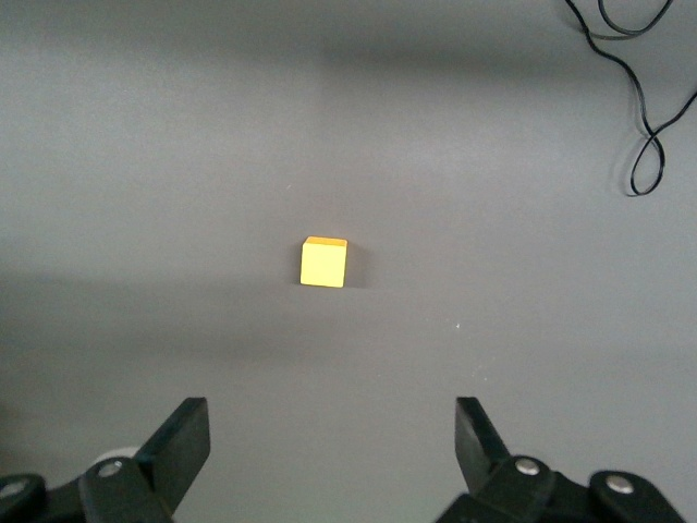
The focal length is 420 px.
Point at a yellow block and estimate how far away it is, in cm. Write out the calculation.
Position in the image: (322, 267)
Edges: (321, 286), (325, 238)
Size in pixels = √((325 - 321)² + (286 - 238)²) = 48 px
Physical size ≈ 5.7 cm
Distance from the camera = focal length · physical size / size in pixels = 420 · 5.7 / 48 = 49.9 cm
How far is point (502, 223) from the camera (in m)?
0.538
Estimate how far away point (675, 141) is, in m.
0.517
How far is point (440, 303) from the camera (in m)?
0.560
